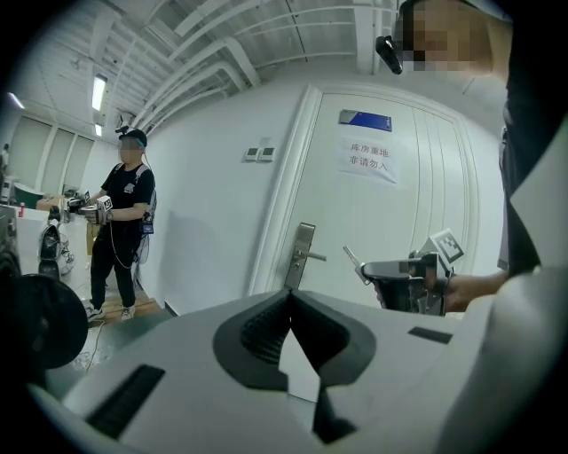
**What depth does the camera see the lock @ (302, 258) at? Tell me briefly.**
Roughly 61.2cm from the viewpoint.

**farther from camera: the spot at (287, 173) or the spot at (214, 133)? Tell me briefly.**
I think the spot at (214, 133).

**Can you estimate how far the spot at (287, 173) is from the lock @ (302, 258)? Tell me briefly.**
The distance is about 43.5cm.

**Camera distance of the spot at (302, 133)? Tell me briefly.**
Maybe 67.1cm.

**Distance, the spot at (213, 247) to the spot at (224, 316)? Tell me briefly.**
About 86.7cm.

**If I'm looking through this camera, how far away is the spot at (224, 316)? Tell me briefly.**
It's roughly 6.3cm from the lens.

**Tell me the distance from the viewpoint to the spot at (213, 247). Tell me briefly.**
Close to 80.5cm.

